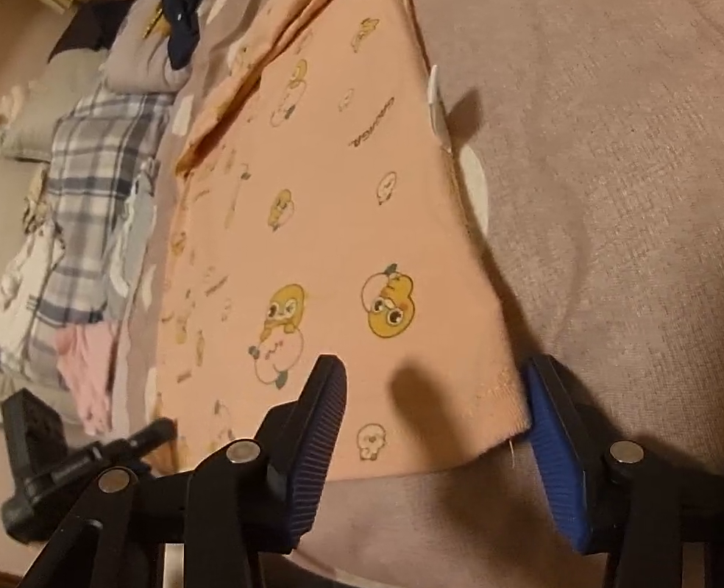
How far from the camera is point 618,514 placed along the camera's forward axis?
5.8cm

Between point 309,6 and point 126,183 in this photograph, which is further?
point 126,183

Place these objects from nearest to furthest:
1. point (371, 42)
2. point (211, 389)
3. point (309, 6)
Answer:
1. point (371, 42)
2. point (211, 389)
3. point (309, 6)

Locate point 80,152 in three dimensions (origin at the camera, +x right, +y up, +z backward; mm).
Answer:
(-652, 295, -852)

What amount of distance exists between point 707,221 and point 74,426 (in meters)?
1.18

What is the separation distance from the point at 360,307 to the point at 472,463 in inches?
2.62

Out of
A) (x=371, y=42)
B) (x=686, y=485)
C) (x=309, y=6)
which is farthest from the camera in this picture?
(x=309, y=6)

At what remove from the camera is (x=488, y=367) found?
0.11 metres

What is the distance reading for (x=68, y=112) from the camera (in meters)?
1.04

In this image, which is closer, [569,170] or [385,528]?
[569,170]

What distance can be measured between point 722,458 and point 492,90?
4.90 inches

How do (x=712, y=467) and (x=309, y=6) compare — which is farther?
(x=309, y=6)

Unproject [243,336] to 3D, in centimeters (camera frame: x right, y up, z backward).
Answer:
(-6.1, -2.2, -22.7)

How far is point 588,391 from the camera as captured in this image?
0.09 metres

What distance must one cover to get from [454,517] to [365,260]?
0.09m

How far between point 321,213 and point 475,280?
9.7cm

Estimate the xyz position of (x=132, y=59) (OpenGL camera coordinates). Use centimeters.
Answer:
(-56.8, 52.7, -87.1)

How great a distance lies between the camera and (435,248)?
133 millimetres

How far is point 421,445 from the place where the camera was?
0.12m

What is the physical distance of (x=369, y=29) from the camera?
0.689 feet

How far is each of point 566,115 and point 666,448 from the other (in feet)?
0.29

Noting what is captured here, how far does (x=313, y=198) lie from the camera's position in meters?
0.21

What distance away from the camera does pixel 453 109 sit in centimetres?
14.5
